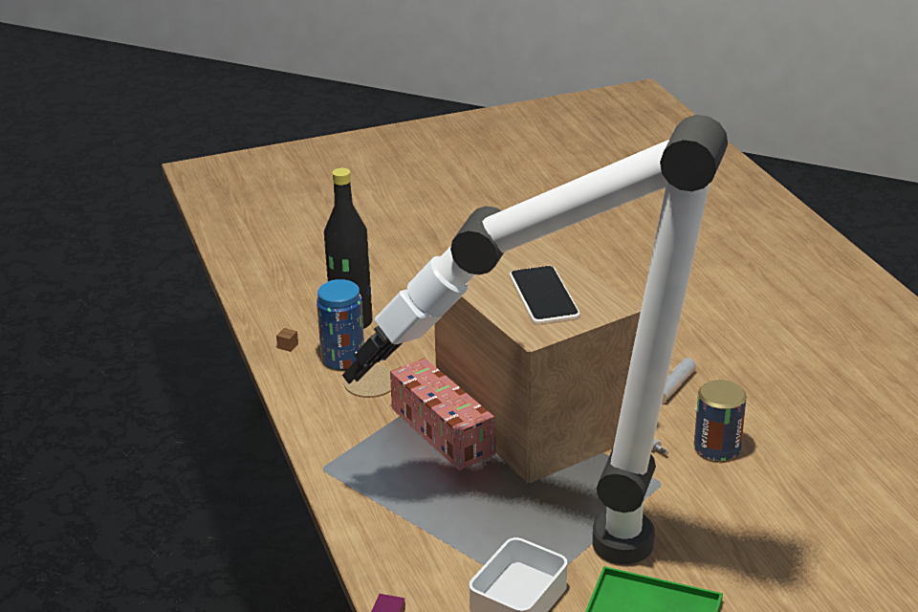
- nearer the camera? the phone at pixel (544, 295) or the spot at pixel (441, 3)
= phone at pixel (544, 295)
- What distance is the can at pixel (719, 420) from the camera at, in feet? No need to be exact. Digits only.
= 7
- From where this photo was taken, how far away is the bottle at pixel (348, 243), in feet? No need to be exact. Digits only.
= 8
- From where the camera sits, does the spot at pixel (549, 591) lie nearer than the spot at pixel (340, 220)?
= yes
- please estimate depth for the box at pixel (443, 413)
Use feet. No need to be exact. Digits only.
= 7
- Measure how far the spot at pixel (683, 373) and the phone at pixel (544, 295) are from each other. Use feet. No need to be exact. Digits only.
= 1
